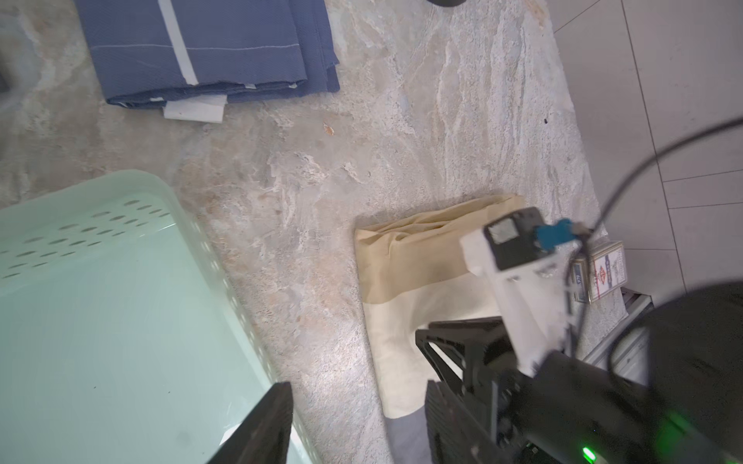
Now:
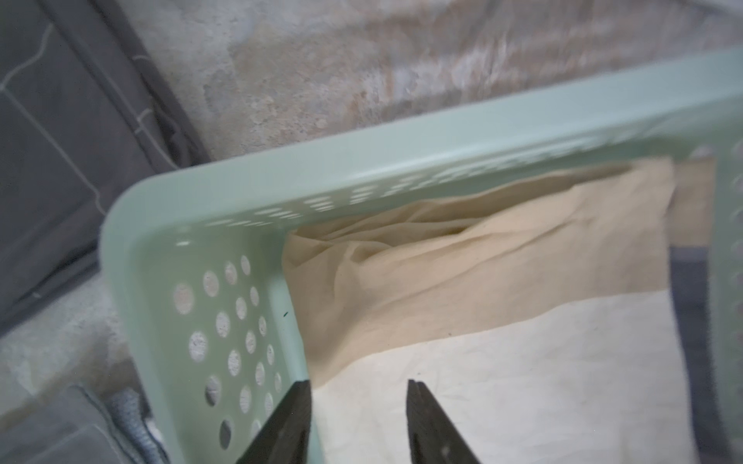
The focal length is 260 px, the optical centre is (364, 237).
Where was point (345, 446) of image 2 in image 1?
out of view
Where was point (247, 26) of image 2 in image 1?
out of view
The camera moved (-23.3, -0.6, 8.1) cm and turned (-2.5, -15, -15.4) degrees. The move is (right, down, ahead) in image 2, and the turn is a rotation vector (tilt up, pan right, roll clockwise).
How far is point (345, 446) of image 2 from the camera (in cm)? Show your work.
In image 1: out of view, so can't triangulate
Depth by eye ≈ 15.9 cm
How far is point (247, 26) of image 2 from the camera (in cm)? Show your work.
In image 1: out of view, so can't triangulate
Depth by eye ≈ 12.8 cm
